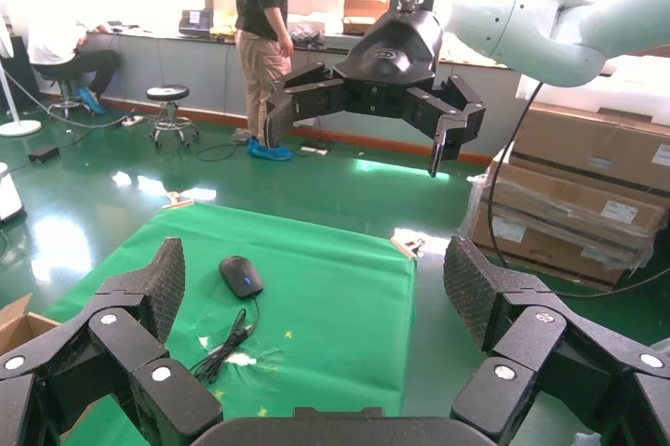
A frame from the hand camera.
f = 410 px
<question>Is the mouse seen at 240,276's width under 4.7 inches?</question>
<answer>Yep.</answer>
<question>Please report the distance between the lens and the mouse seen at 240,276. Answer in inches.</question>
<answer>27.9</answer>
